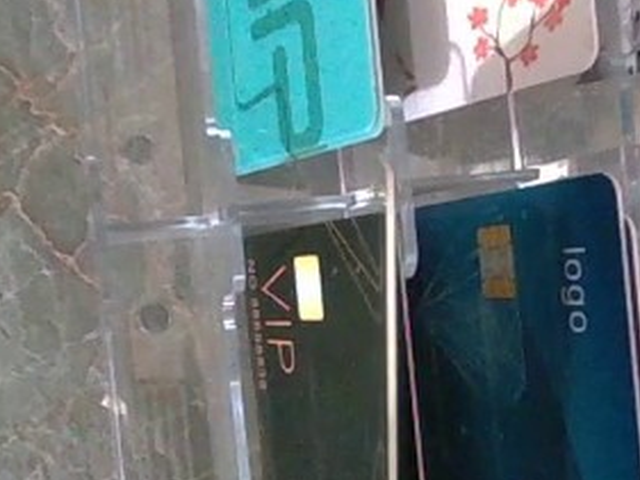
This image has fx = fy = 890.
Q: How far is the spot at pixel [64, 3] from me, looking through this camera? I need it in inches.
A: It's 7.8 inches away.
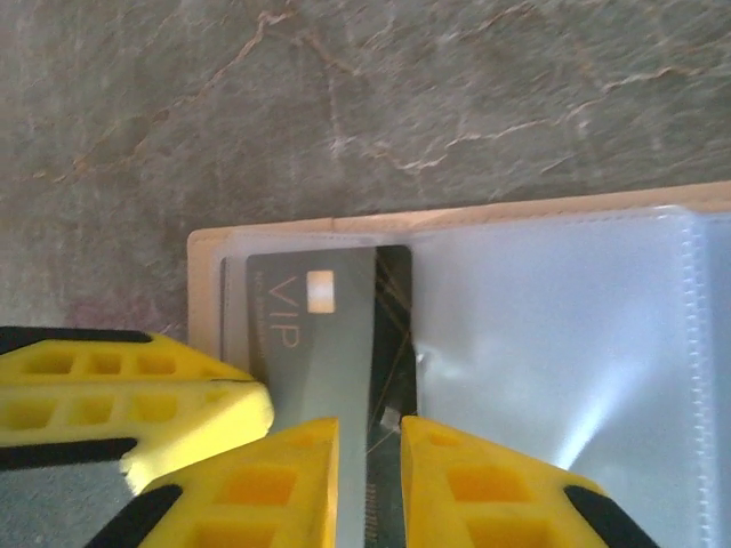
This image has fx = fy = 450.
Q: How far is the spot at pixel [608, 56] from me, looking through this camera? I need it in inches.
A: It's 3.5 inches away.
